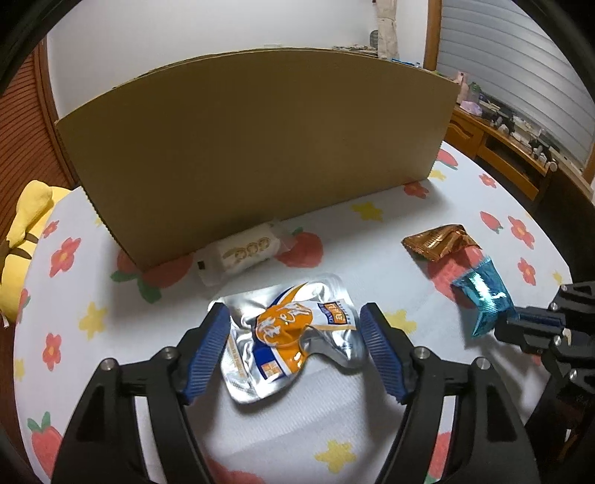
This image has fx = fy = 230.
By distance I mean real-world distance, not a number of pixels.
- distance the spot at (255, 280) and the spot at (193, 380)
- 3.2 in
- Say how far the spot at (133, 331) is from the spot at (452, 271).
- 9.1 in
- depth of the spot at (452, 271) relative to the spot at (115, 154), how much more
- 2.7 in
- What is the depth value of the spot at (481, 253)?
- 6.3 in
